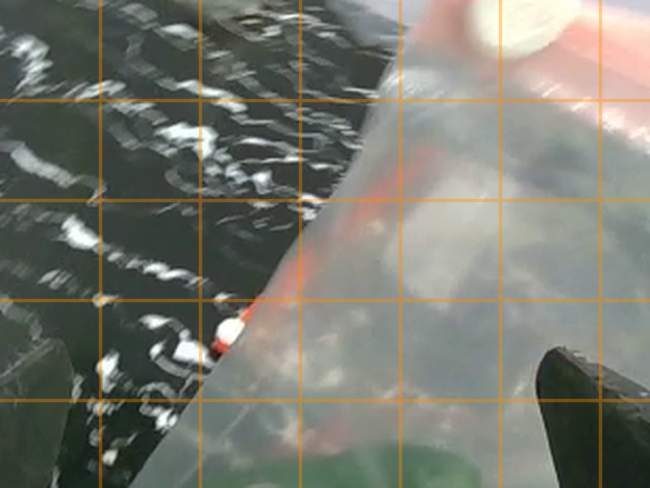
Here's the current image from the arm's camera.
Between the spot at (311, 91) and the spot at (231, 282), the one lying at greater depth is the spot at (311, 91).
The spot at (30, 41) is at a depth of 25 inches.
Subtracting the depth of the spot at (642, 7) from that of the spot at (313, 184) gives -5 inches.
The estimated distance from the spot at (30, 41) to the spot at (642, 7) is 20 inches.
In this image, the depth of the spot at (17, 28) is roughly 25 inches.
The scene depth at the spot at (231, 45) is 27 inches.
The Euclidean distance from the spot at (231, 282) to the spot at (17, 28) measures 11 inches.
